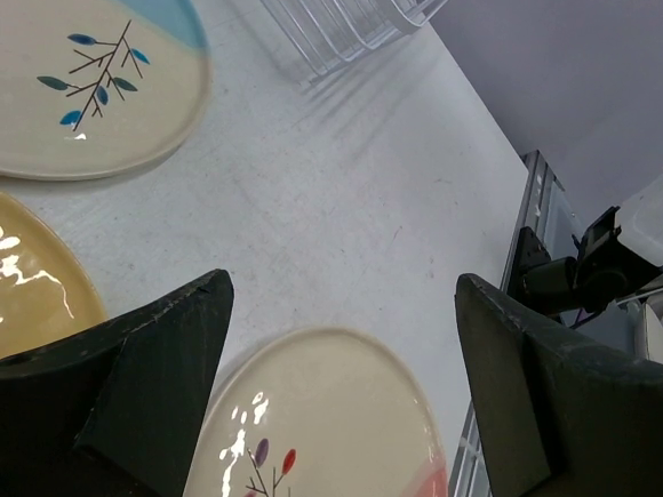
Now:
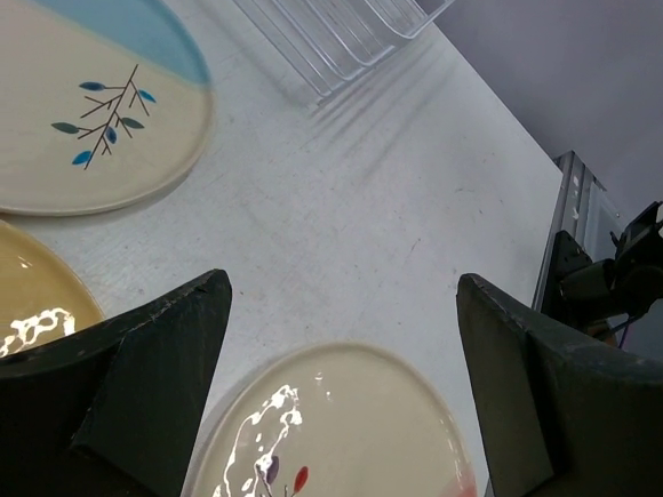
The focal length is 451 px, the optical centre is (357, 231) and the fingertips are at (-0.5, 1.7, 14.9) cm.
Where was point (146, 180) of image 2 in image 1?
[139, 148]
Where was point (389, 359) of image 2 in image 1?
[371, 344]
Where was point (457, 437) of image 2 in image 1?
[432, 421]
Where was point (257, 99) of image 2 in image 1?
[252, 71]
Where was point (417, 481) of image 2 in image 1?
[394, 463]
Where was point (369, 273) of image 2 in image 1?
[355, 258]
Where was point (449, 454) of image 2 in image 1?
[423, 437]
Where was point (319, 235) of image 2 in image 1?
[308, 218]
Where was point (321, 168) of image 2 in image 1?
[312, 149]
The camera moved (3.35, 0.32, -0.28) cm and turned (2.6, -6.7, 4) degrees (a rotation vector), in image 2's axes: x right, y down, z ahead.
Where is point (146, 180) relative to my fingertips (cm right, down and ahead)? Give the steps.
In image 1: (139, 148)
Lens distortion: small
Without the rotation = (139, 148) rotated by (-2.6, 6.7, -4) degrees = (198, 185)
Shift in x = 198 - 146 = 52 px
Pixels from centre = 198 - 357 = -159 px
Depth = (focal length * move right - pixels from centre * move ahead) / shift = (451 * 3.35 - (-159) * (-0.28)) / 52 = (1510.85 - 44.52) / 52 = 1466.33 / 52 = 28.2 cm
Right of the camera = (x - centre x) * depth / focal length = (146 - 357) * 28.2 / 451 = -13.2 cm
Down from the camera = (y - centre y) * depth / focal length = (180 - 231) * 28.2 / 451 = -3.2 cm
From the fingertips = (right, down, depth) - fingertips = (-13.2, -3.2, 28.2) - (-0.5, 1.7, 14.9) = (-12.7, -4.9, 13.3) cm
Would the fingertips close on that exact spot? no
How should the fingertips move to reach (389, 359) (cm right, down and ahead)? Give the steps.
In image 1: (371, 344)
Lens distortion: small
Without the rotation = (371, 344) rotated by (-2.6, 6.7, -4) degrees = (434, 364)
Shift in x = 434 - 389 = 45 px
Pixels from centre = 434 - 357 = 77 px
Depth = (focal length * move right - pixels from centre * move ahead) / shift = (451 * 3.35 - 77 * (-0.28)) / 45 = (1510.85 - (-21.56)) / 45 = 1532.41 / 45 = 34.1 cm
Right of the camera = (x - centre x) * depth / focal length = (389 - 357) * 34.1 / 451 = 2.4 cm
Down from the camera = (y - centre y) * depth / focal length = (359 - 231) * 34.1 / 451 = 9.7 cm
From the fingertips = (right, down, depth) - fingertips = (2.4, 9.7, 34.1) - (-0.5, 1.7, 14.9) = (2.9, 8.0, 19.2) cm
Would the fingertips close on that exact spot? no
